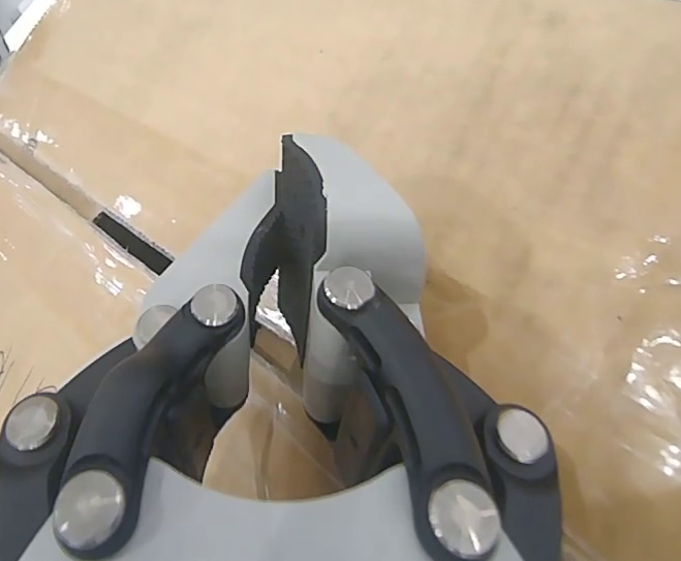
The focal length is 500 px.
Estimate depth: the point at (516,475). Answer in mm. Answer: ~72 mm.
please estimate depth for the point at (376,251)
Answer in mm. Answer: ~93 mm.
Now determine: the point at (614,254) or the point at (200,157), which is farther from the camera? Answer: The point at (200,157).
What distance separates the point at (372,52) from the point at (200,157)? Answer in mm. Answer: ~63 mm.
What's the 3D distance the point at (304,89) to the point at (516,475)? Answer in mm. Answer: ~113 mm.
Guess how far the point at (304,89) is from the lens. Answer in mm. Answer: ~141 mm.
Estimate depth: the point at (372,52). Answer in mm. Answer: ~133 mm.
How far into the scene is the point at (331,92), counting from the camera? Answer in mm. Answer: ~138 mm.
